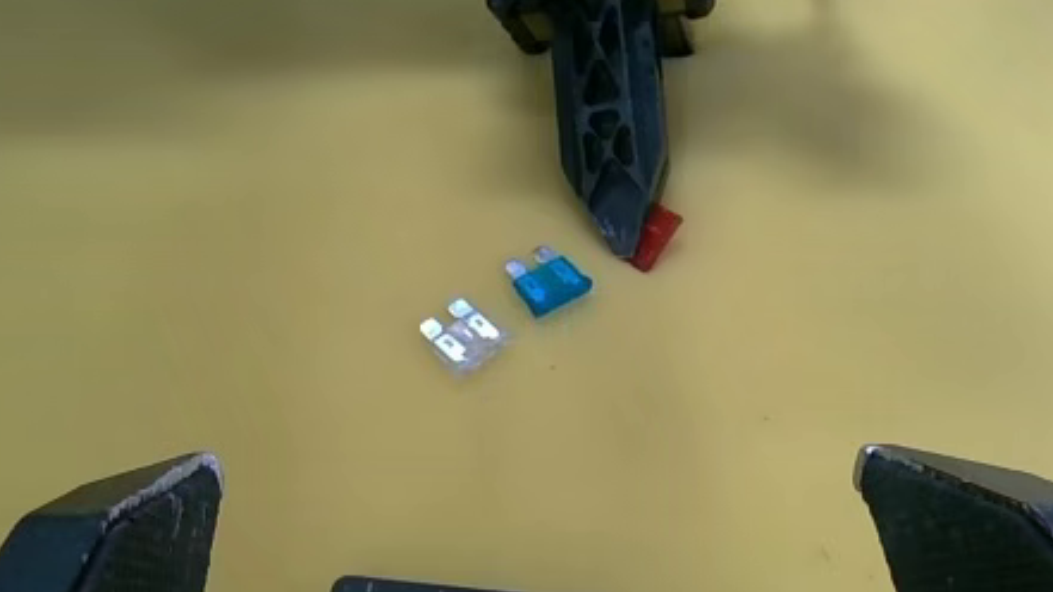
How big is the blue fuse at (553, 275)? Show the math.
True size ~ 1.7 cm
Endpoints: (518, 293), (574, 265)
Size in the image = sqrt((574 - 518)**2 + (293 - 265)**2) = 63 px
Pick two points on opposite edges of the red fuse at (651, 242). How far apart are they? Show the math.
True size ~ 1.9 cm
Endpoints: (637, 269), (669, 210)
Size in the image = sqrt((669 - 637)**2 + (269 - 210)**2) = 67 px
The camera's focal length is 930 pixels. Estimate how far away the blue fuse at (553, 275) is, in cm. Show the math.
Distance = focal length * true size / size in the image = 930 * 1.7 / 63 = 25.1 cm
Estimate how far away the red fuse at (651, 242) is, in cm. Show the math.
Distance = focal length * true size / size in the image = 930 * 1.9 / 67 = 26.4 cm
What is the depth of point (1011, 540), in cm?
7.6
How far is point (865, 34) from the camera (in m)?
0.32
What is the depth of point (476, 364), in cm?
23.7
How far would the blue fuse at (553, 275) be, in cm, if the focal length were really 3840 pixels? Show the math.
Distance = focal length * true size / size in the image = 3840 * 1.7 / 63 = 103.6 cm
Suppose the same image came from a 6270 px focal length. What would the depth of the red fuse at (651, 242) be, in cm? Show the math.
Distance = focal length * true size / size in the image = 6270 * 1.9 / 67 = 177.8 cm
